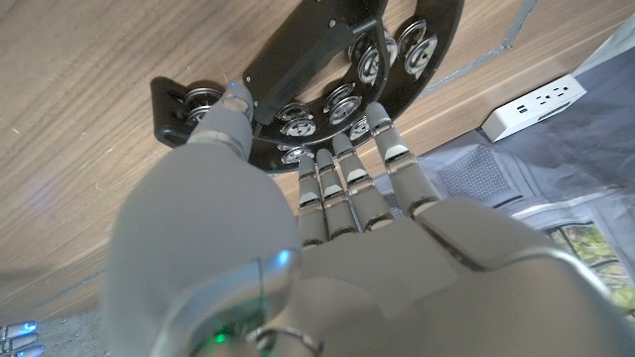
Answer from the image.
What's the spatial distance between the spot at <52, 19> and the spot at <503, 62>? Use m. Just the number. -> 0.463
Estimate the depth separation of the spot at <174, 83> relative to the spot at <52, 19>. Use m. Just the number. -> 0.047
Could you estimate how far the spot at <207, 55> is from the camera? Use m. Just the number. -> 0.163
From the camera, how far is the spot at <349, 124>? Use m. Just the number. -> 0.217
Which sits closer to the camera, the spot at <503, 62> or the spot at <495, 123>, in this frame? -> spot at <503, 62>
